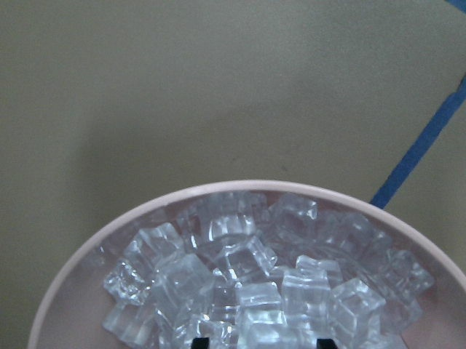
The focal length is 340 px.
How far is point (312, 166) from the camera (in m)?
0.217
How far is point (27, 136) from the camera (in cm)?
22.8
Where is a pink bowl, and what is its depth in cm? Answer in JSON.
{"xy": [76, 303], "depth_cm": 16.2}
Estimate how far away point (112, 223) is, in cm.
12.9
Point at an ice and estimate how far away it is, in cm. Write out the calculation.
Location: (304, 287)
Endpoints: (303, 327), (307, 269)
Size in the image = sqrt((307 - 303)^2 + (327 - 269)^2) = 58 px
Actual size: about 2.8 cm
Depth = focal length * actual size / size in the image = 340 * 2.8 / 58 = 16.4 cm
